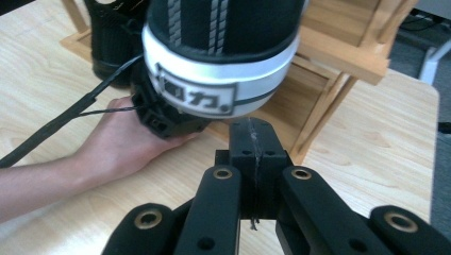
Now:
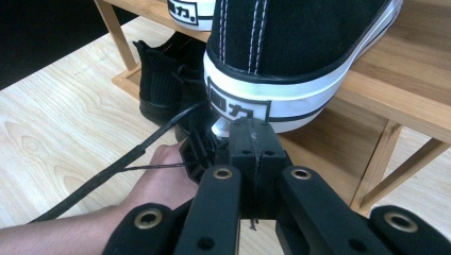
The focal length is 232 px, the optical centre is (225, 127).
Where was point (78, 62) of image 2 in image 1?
[19, 22]
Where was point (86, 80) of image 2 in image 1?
[30, 42]
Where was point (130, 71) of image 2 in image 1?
[80, 34]
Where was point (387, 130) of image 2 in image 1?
[326, 89]
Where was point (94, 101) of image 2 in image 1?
[41, 64]
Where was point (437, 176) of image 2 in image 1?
[361, 127]
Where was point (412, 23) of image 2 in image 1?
out of view
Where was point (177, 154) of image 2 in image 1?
[129, 103]
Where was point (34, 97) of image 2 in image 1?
out of view
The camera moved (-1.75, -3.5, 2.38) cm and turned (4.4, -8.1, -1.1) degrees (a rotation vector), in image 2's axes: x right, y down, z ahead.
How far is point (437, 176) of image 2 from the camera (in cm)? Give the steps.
In image 1: (361, 127)
Lens distortion: small
With the camera's turn undone = (361, 127) rotated by (-4.4, 8.1, 1.1) degrees = (410, 149)
Shift in x = 410 - 437 = -27 px
Pixels from centre = 410 - 225 = 185 px
Depth = (focal length * move right - pixels from centre * move ahead) / shift = (232 * (-1.75) - 185 * 2.38) / (-27) = (-406 - 440.3) / (-27) = -846.3 / (-27) = 31.3 cm
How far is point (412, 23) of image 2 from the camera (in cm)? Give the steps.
In image 1: out of view, so can't triangulate
Estimated depth ~ 19.6 cm
